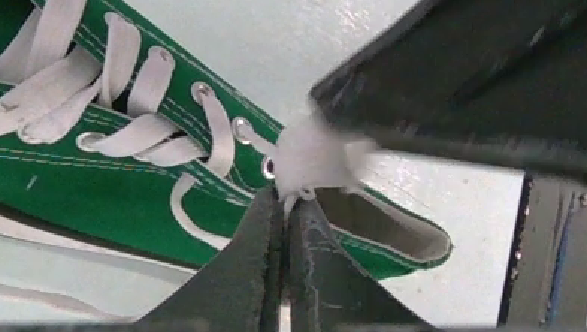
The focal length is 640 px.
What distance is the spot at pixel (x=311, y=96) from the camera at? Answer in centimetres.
16.3 cm
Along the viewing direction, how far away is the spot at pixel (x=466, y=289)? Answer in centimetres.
42.0 cm
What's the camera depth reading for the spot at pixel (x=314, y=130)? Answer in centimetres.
14.9 cm
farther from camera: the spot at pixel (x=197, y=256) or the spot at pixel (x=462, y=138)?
the spot at pixel (x=197, y=256)
